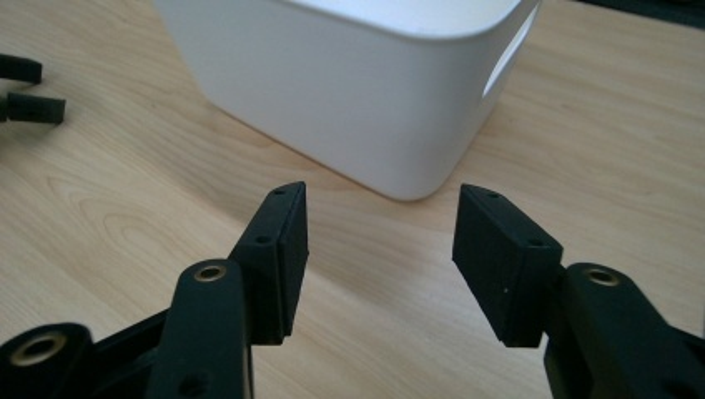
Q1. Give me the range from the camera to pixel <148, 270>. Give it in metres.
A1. 0.26 m from the camera.

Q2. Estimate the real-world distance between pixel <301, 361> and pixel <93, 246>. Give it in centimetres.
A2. That's roughly 18 cm.

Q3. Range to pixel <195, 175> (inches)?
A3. Maybe 12 in.

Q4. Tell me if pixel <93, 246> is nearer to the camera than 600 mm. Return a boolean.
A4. True

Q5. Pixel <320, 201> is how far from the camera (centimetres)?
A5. Close to 28 cm.

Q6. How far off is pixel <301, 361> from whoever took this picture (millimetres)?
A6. The camera is 223 mm from pixel <301, 361>.

